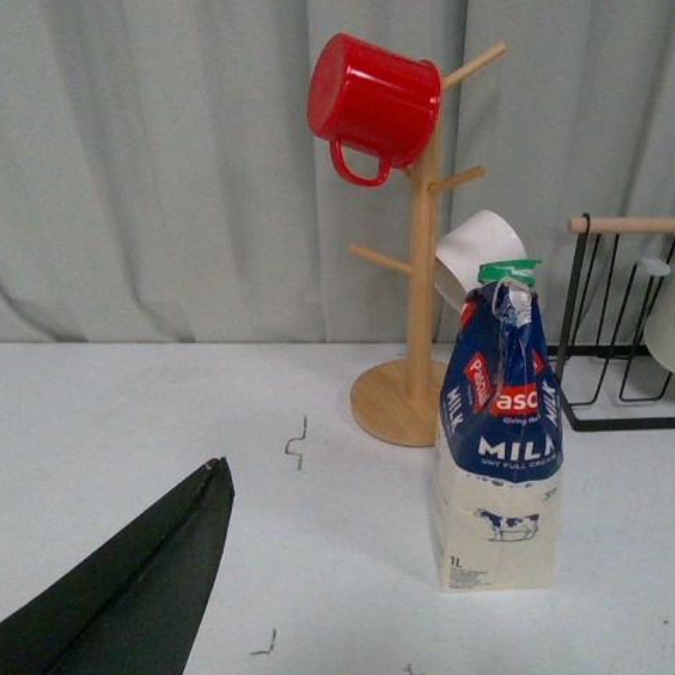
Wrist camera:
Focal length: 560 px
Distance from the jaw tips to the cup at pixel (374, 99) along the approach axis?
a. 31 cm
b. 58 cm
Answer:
a.
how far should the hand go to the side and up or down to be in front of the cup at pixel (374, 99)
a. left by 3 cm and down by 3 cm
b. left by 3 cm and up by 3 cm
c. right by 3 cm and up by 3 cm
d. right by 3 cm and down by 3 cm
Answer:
b.
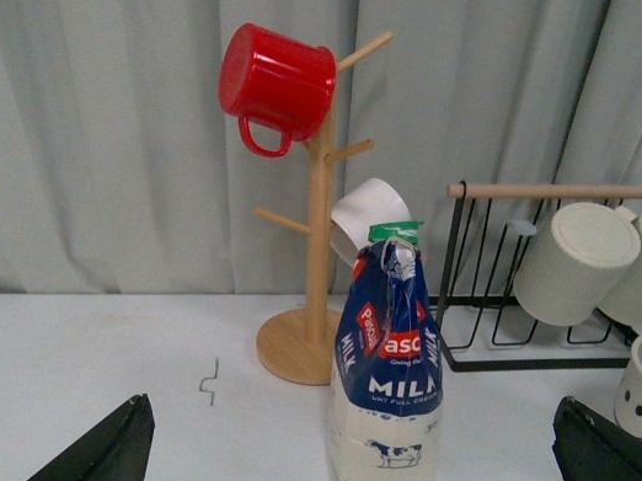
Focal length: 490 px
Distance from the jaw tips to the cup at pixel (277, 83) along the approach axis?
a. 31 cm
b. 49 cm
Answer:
a.
